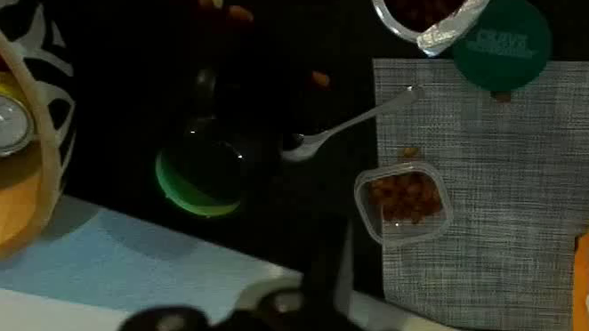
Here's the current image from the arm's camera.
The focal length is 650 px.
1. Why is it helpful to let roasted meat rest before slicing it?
Resting helps the meat keep more of its juices when it is cut.
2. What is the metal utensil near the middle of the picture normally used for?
Scooping, stirring or eating food
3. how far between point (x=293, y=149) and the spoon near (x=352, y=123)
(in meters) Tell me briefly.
0.069 m or so.
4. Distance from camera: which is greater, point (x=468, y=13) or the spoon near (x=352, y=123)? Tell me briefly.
I think the spoon near (x=352, y=123).
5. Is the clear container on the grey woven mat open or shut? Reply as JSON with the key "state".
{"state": "open"}
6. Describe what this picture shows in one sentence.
A dark surface seen from above holds a spoon, a dark rounded object with a green part and small containers of brown pieces, with a grey woven mat on the right and part of a round patterned object on the left.
